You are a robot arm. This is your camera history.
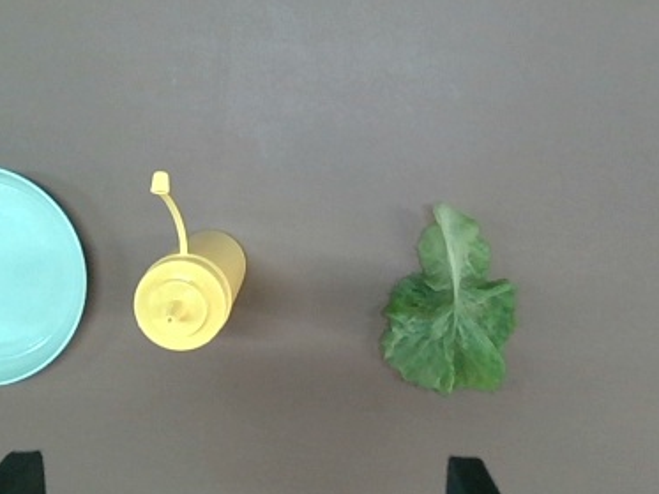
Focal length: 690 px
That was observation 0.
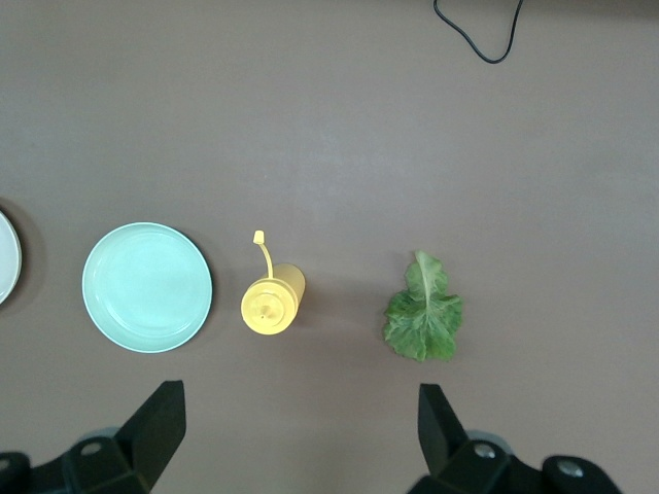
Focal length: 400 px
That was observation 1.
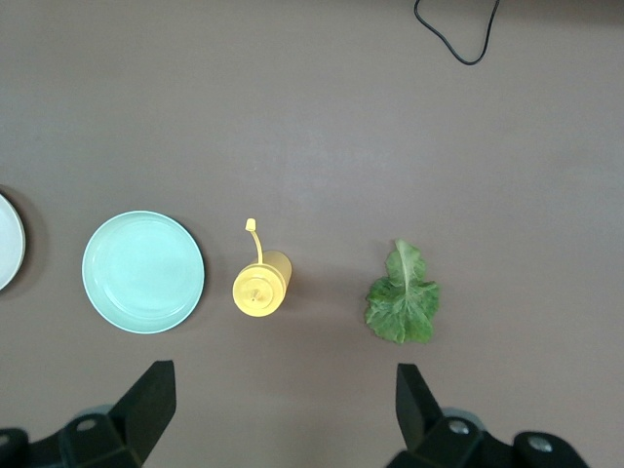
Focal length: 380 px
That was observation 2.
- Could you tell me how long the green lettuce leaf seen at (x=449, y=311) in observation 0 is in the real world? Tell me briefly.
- Looks like 157 mm.
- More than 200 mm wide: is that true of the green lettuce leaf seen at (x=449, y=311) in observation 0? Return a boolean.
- False
